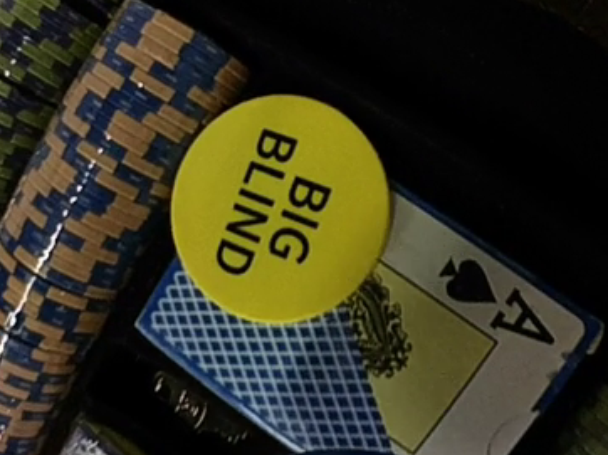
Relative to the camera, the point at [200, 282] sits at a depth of 129 mm.
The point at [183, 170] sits 130 mm from the camera.
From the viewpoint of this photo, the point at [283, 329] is 127 mm away.
